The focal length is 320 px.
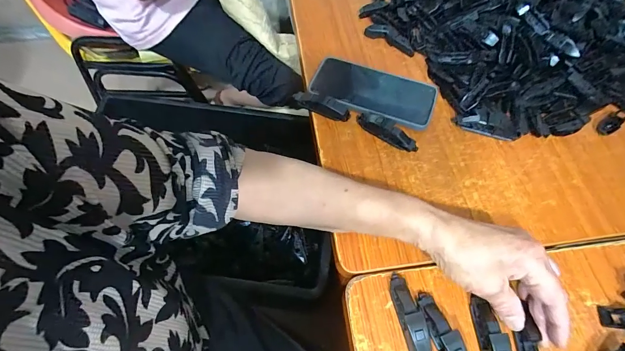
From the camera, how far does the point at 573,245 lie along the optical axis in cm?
35.6

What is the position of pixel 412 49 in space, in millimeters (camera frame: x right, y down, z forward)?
(152, -190, 491)

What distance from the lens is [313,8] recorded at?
2.168ft

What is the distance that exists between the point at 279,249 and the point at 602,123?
2.040ft

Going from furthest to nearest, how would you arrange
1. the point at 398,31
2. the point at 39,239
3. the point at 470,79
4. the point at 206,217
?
the point at 398,31, the point at 470,79, the point at 206,217, the point at 39,239

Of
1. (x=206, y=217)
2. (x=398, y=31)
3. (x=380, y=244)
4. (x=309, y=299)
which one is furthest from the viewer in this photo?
(x=309, y=299)

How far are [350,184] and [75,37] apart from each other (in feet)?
2.683

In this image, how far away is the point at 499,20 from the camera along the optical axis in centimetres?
45.2

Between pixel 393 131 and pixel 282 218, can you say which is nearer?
pixel 282 218

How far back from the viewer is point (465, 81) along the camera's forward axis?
45.0 centimetres

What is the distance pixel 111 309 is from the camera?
21.6 cm

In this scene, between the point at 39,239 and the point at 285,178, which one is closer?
the point at 39,239

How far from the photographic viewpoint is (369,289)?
0.324 m

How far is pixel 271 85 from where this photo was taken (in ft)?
2.533

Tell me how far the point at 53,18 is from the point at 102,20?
103 millimetres

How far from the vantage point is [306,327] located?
59.5cm

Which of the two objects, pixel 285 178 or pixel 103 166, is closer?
pixel 103 166

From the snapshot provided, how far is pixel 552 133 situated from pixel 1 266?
0.543 metres

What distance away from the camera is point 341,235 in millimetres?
347

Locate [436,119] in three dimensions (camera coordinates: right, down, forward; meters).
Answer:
(0.166, -0.075, 0.434)

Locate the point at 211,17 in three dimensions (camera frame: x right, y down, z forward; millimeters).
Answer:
(-225, -353, 725)

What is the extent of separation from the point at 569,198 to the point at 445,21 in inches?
11.84

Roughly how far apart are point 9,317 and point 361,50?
0.501 m
